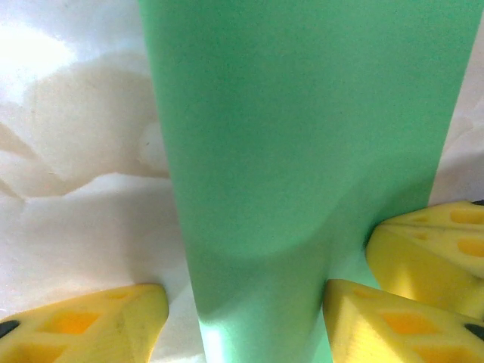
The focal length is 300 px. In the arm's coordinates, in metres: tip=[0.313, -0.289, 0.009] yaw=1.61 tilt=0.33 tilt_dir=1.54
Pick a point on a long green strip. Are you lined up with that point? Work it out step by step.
Long green strip: at (306, 110)
Spot straight below the gripper: (239, 292)
Error right in the image ≈ 0.014 m
Error up in the image ≈ 0.057 m
Image right, in the arm's axes = (cos(yaw), sin(yaw)) = (cos(1.61), sin(1.61)) = (-0.039, 0.999)
Image up, in the arm's axes = (-sin(yaw), cos(yaw)) = (-0.999, -0.039)
Move = error right · image right + error up · image up = 0.014 · (-0.039, 0.999) + 0.057 · (-0.999, -0.039) = (-0.057, 0.012) m
Target = tip + move = (0.313, -0.289) + (-0.057, 0.012) = (0.256, -0.277) m
Distance to move = √((-0.057)² + 0.012²) = 0.058 m
Lined up (within 0.02 m)? 0.058 ≥ 0.02, so no
